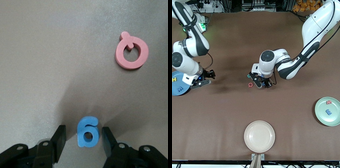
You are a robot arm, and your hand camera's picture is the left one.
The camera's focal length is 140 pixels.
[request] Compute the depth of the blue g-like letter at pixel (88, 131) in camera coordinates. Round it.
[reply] 15 cm.
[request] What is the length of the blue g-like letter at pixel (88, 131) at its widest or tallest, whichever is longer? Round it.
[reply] 3 cm.
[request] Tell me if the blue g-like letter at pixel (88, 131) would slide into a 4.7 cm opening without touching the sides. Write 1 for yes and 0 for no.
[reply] 1
